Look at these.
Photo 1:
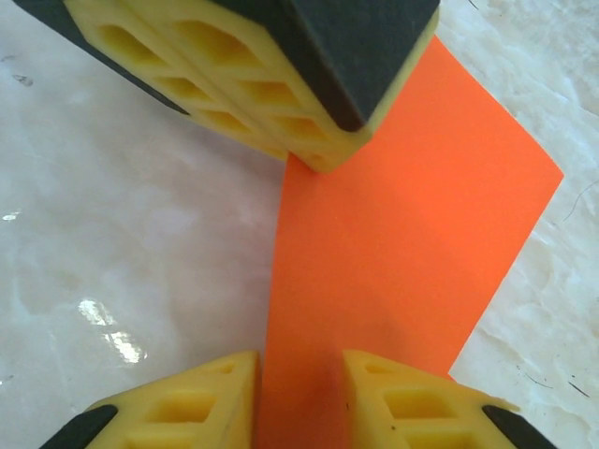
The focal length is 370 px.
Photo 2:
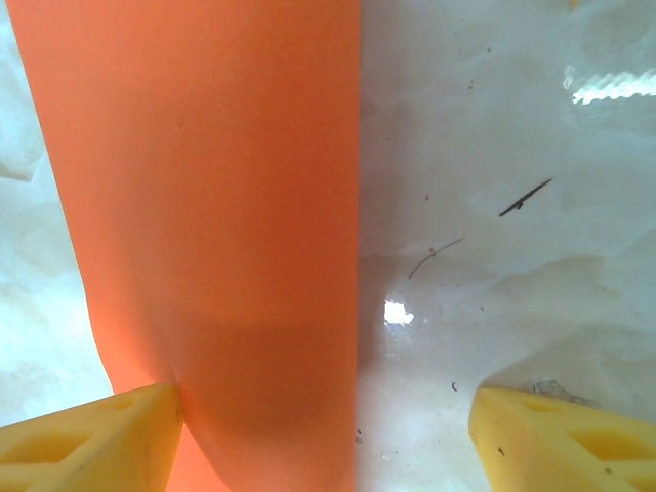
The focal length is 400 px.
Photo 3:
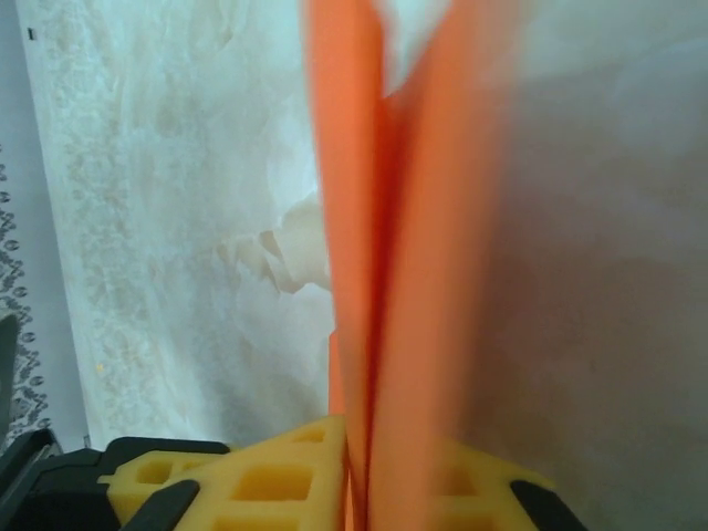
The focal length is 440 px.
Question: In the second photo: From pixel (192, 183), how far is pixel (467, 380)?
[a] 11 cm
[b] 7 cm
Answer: b

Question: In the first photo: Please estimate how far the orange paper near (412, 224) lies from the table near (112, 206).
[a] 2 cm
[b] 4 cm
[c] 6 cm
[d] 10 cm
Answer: d

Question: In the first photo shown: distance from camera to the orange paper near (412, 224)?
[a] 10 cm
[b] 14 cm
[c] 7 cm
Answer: b

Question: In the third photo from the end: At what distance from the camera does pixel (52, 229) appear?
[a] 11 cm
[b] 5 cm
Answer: a

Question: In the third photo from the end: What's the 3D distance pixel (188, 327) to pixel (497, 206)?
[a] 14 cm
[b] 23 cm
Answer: a

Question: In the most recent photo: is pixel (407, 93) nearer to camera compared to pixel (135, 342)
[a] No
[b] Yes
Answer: b

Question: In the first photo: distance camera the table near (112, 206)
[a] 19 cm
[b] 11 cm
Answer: b

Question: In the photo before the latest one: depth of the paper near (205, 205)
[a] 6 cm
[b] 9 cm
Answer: b

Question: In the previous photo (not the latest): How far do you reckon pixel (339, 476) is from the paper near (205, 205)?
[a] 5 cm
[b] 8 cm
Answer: b

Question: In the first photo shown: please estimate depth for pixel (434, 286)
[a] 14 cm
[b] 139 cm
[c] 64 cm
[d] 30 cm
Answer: a

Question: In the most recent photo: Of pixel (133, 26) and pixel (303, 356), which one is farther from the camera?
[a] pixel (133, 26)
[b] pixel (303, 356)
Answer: a

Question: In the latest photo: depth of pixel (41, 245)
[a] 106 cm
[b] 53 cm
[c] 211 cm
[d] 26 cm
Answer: b

